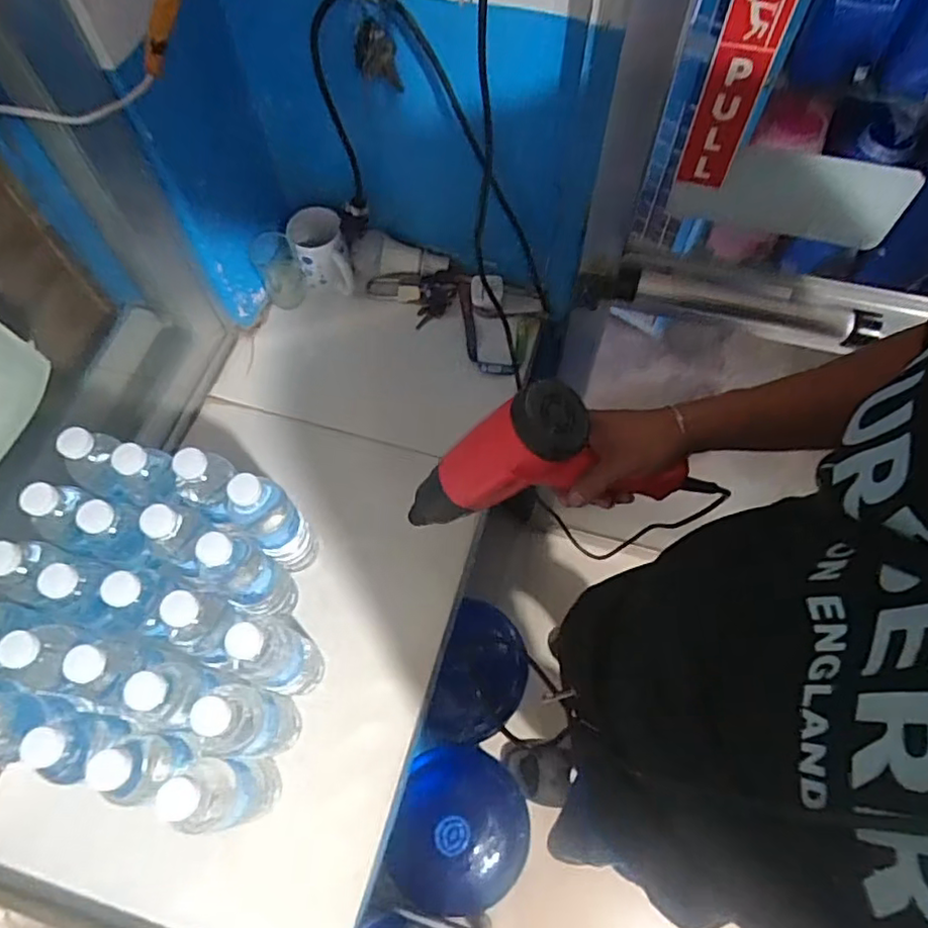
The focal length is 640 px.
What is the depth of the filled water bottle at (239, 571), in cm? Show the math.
Edge pixels: (196, 540), (293, 610)
True size ≈ 12.8 cm
Apparent size = sqrt((293 - 196)^2 + (610 - 540)^2) = 120 px
Depth = focal length * true size / apparent size = 640 * 12.8 / 120 = 68.3 cm
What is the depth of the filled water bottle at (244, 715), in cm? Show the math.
Edge pixels: (187, 719), (300, 719)
True size ≈ 11.0 cm
Apparent size = 300 - 187 = 113 px
Depth = focal length * true size / apparent size = 640 * 11.0 / 113 = 62.3 cm
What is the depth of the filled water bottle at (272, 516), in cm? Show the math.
Edge pixels: (229, 480), (314, 559)
True size ≈ 12.9 cm
Apparent size = sqrt((314 - 229)^2 + (559 - 480)^2) = 116 px
Depth = focal length * true size / apparent size = 640 * 12.9 / 116 = 71.2 cm
